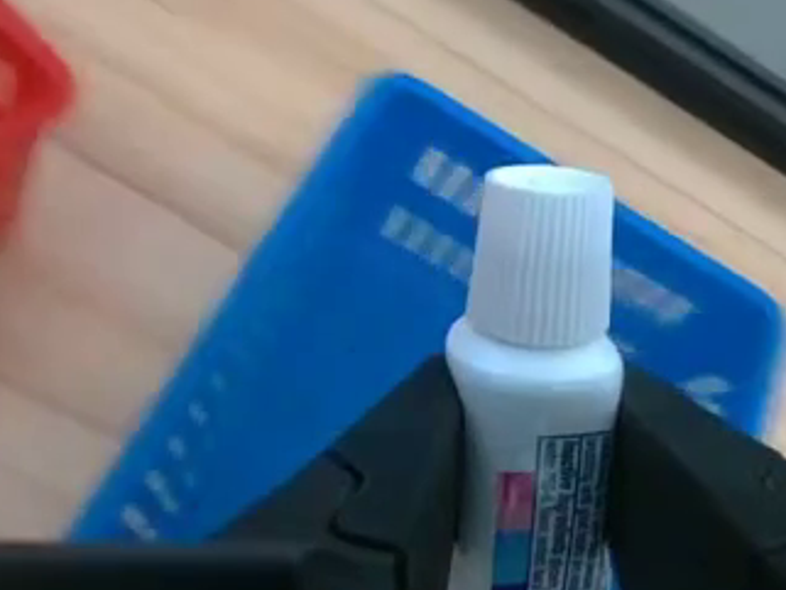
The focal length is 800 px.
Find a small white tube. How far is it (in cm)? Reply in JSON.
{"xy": [530, 351], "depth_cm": 8.8}
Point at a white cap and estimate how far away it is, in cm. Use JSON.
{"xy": [547, 216], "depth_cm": 9.0}
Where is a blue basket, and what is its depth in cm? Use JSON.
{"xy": [344, 302], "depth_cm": 21.1}
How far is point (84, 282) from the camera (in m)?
0.195
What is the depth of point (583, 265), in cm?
9.0
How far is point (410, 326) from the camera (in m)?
0.215
